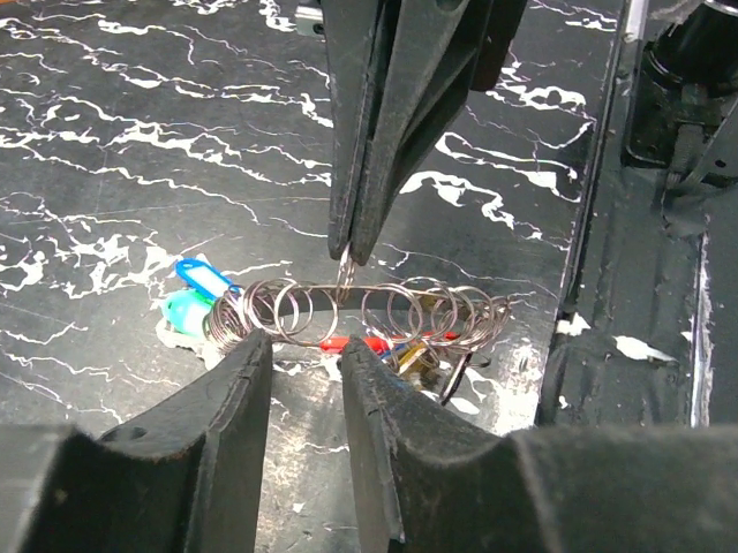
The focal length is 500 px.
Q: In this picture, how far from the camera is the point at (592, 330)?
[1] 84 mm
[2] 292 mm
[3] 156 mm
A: 2
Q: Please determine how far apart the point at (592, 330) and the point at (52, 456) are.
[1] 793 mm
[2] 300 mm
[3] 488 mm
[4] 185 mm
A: 2
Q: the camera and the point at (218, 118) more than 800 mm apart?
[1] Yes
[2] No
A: 2
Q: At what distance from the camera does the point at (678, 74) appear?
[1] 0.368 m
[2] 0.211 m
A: 1
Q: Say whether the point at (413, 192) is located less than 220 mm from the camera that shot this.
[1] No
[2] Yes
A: 1
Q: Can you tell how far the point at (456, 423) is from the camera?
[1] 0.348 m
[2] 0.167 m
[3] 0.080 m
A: 3
